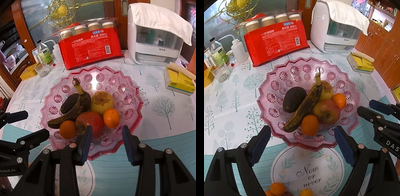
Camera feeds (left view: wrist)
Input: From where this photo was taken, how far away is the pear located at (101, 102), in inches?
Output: 8.8in
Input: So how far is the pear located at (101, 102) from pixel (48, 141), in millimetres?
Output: 218mm
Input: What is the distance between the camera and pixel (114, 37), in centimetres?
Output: 36.3cm
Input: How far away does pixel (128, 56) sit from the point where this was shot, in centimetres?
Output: 44.0cm
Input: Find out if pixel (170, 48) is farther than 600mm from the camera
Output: no
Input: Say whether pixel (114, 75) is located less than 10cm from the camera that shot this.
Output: no
